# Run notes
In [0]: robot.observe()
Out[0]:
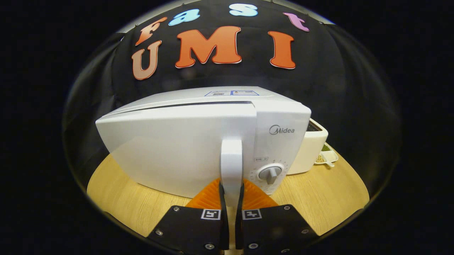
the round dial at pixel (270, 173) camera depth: 14.6 cm.
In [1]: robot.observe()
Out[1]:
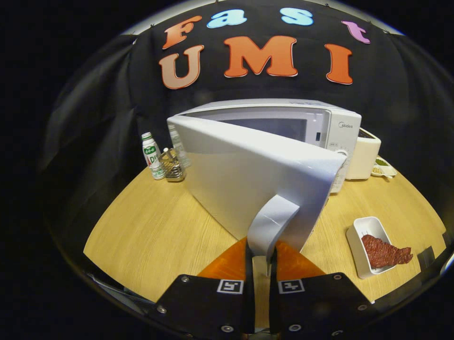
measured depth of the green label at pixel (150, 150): 50.2 cm.
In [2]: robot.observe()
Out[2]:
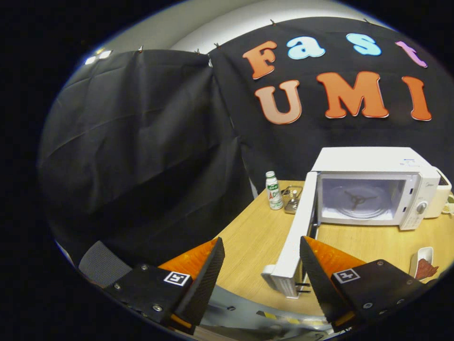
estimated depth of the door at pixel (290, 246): 20.1 cm.
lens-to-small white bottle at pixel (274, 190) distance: 61.8 cm.
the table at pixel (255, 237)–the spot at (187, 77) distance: 110.2 cm.
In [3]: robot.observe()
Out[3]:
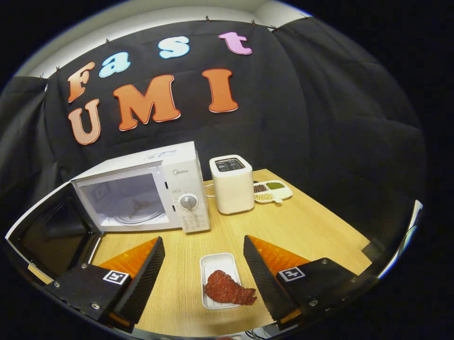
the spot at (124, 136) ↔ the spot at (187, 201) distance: 65.3 cm.
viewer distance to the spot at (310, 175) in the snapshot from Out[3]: 94.4 cm.
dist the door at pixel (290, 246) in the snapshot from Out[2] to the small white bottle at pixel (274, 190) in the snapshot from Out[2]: 43.1 cm.
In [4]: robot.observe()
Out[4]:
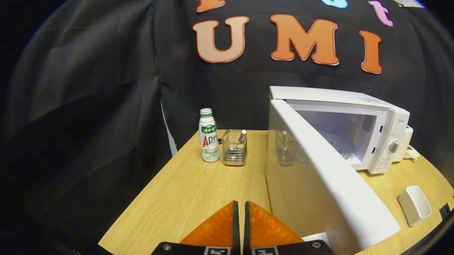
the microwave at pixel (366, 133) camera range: 35.8 cm.
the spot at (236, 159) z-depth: 51.4 cm.
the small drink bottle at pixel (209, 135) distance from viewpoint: 51.4 cm.
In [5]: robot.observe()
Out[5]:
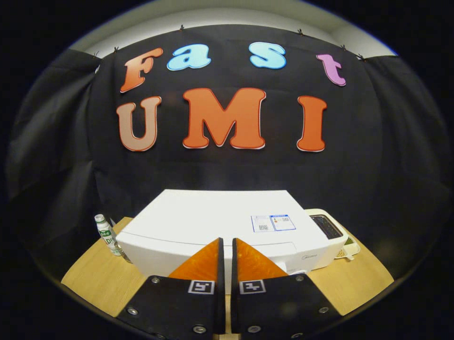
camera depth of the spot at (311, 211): 44.4 cm.
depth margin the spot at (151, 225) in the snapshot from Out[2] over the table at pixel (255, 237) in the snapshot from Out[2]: 18.9 cm.
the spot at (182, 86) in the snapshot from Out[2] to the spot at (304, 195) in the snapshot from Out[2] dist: 96.4 cm.
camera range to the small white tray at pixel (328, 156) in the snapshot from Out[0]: 30.7 cm.
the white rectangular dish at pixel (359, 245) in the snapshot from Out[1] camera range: 16.2 cm.
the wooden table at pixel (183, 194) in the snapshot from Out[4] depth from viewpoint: 39.9 cm.
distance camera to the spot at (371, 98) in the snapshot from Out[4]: 38.8 cm.
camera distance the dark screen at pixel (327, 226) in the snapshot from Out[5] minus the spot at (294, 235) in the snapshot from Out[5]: 11.7 cm.
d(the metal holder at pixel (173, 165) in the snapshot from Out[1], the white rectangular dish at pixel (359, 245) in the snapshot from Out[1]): 60.8 cm.
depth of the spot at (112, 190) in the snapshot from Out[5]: 78.3 cm.
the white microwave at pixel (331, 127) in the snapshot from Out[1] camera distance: 24.2 cm.
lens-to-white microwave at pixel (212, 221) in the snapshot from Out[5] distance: 28.5 cm.
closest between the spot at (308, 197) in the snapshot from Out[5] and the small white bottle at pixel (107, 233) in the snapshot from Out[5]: The small white bottle at pixel (107, 233) in the snapshot from Out[5].
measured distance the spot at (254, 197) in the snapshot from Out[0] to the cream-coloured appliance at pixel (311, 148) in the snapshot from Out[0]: 22.0 cm.
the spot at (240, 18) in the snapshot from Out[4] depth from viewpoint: 67.2 cm.
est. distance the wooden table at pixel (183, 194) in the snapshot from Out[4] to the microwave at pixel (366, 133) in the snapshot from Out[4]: 55.6 cm.
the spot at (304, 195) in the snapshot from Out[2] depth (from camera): 30.8 cm.
